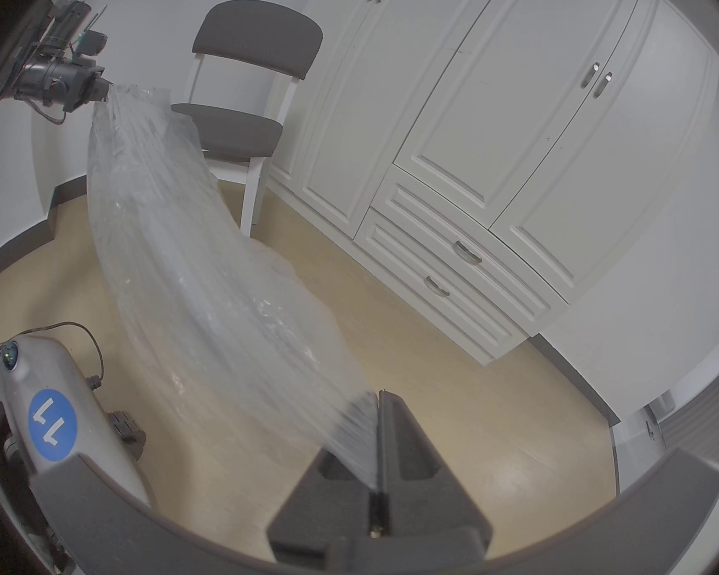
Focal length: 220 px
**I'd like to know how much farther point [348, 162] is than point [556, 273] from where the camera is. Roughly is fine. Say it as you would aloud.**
Two hundred forty-six millimetres.

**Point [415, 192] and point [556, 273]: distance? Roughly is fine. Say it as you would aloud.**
Five hundred forty-two millimetres.

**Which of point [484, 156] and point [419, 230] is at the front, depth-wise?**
Point [484, 156].

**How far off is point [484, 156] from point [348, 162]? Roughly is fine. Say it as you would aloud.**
Four hundred ninety-nine millimetres.

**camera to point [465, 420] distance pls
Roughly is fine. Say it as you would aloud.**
Six hundred twenty-five millimetres.

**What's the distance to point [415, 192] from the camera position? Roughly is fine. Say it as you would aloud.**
Six hundred ninety-one millimetres.

